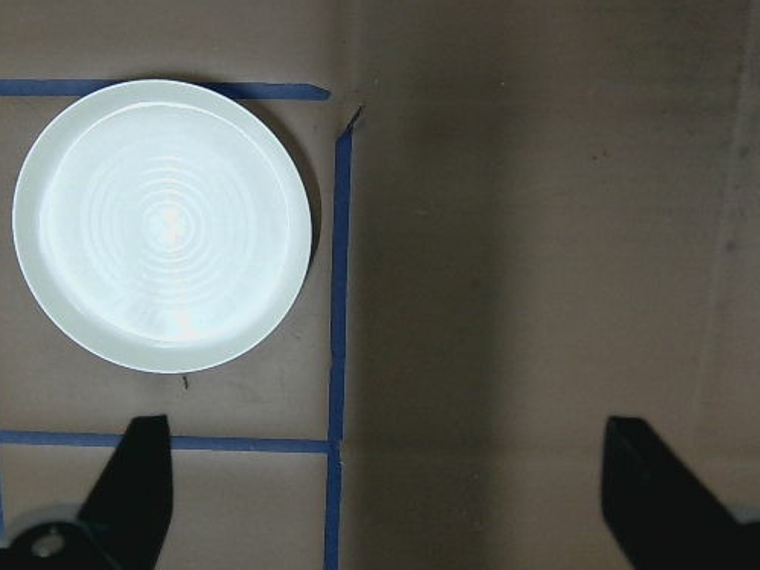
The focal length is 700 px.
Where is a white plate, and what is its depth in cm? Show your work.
Position in the image: (162, 223)
Edges: (15, 190), (306, 262)
Size in the image = √((306 - 15)² + (262 - 190)²) = 300 px
Real size ≈ 18.4 cm
Depth = focal length · real size / size in the image = 700 · 18.4 / 300 = 42.9 cm
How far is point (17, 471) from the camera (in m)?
0.490
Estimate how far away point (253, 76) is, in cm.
42.6
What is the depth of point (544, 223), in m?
0.437
